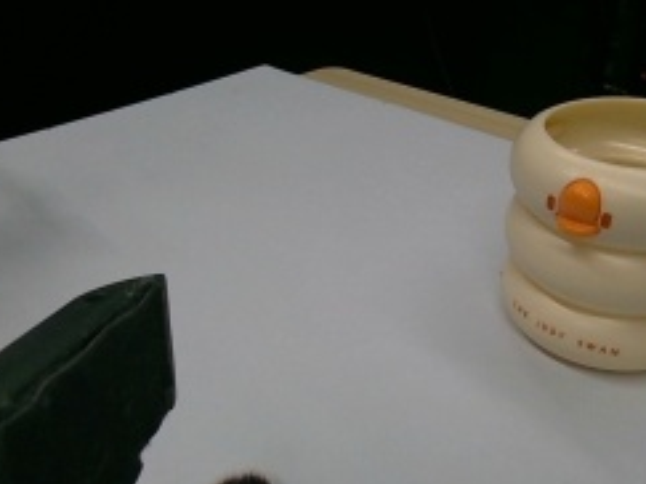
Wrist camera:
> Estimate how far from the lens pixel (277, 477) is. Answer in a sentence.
The estimated depth of pixel (277, 477) from the camera is 9 inches.
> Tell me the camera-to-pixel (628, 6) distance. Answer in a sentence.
The distance from the camera to pixel (628, 6) is 59 inches.
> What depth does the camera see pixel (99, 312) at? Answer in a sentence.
Relative to the camera, pixel (99, 312) sits at a depth of 3 inches.
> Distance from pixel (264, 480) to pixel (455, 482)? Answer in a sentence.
The Euclidean distance from pixel (455, 482) to pixel (264, 480) measures 3 inches.
